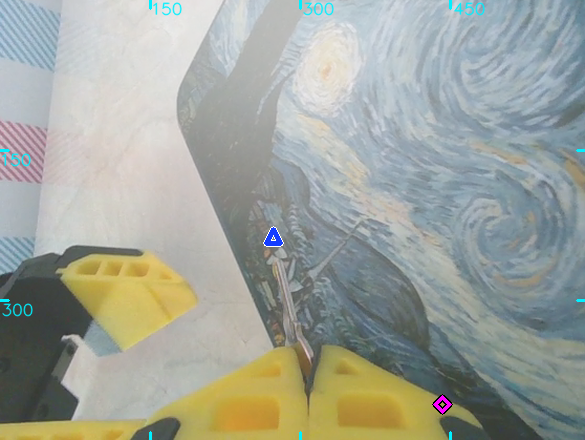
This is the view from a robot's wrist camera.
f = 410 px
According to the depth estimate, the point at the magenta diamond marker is 6.6cm from the camera.
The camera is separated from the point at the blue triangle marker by 11.9cm.
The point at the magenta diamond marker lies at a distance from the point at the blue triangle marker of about 6.5cm.
